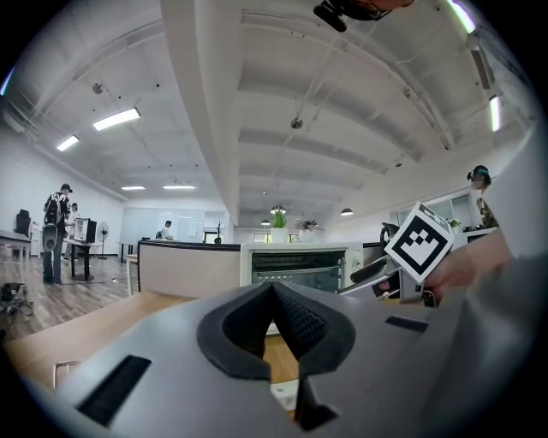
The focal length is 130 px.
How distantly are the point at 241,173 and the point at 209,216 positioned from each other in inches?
81.07

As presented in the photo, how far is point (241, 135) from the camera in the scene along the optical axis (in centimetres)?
294.9

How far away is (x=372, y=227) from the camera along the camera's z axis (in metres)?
4.556

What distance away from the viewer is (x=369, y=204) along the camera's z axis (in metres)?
4.689

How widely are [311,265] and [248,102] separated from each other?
9.939 ft

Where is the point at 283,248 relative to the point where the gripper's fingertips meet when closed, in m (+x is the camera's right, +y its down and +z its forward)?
(0.029, 0.023, 0.228)

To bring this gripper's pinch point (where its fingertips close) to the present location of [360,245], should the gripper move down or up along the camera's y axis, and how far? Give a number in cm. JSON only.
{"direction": "down", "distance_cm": 3.7}

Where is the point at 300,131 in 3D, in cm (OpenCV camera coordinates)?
(75.9, -217.8, 276.4)

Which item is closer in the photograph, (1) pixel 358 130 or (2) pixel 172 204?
(1) pixel 358 130

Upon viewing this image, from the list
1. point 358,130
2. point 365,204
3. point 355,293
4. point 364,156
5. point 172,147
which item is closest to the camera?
point 355,293

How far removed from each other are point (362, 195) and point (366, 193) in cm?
21.2

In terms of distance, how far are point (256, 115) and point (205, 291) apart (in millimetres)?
3205

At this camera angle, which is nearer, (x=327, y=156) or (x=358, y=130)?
(x=358, y=130)

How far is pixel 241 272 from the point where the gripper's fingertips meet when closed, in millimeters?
228

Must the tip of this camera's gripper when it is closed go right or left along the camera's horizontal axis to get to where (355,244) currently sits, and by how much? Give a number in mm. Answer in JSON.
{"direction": "right", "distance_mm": 283}

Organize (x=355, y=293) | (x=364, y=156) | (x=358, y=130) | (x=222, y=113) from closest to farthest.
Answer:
(x=355, y=293), (x=222, y=113), (x=358, y=130), (x=364, y=156)

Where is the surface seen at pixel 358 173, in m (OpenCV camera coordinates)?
(3.342, -1.772, 4.189)

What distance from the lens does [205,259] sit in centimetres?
54.1

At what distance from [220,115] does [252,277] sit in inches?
70.90

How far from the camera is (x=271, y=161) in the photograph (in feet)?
12.869

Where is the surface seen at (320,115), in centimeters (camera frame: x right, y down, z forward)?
(110.6, -227.8, 227.0)

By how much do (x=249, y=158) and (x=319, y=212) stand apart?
5.026 metres

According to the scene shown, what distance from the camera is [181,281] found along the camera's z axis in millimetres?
494

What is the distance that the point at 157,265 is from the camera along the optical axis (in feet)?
1.581

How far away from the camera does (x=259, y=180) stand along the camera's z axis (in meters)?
4.854

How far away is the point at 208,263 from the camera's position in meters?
0.540

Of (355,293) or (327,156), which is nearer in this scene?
(355,293)
